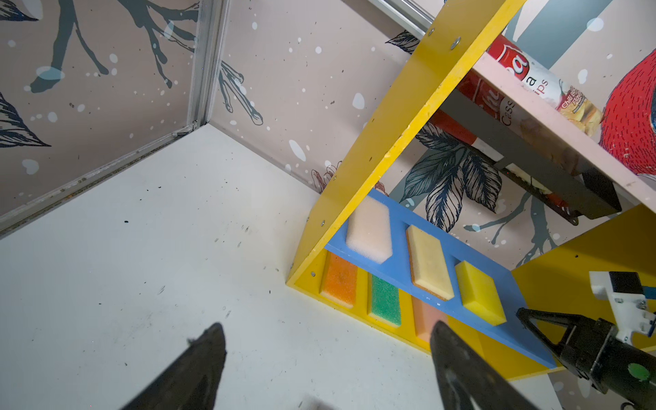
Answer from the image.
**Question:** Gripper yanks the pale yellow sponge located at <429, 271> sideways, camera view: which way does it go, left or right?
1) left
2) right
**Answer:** 1) left

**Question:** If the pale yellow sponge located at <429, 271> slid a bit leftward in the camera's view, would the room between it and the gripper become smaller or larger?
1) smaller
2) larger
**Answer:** 1) smaller

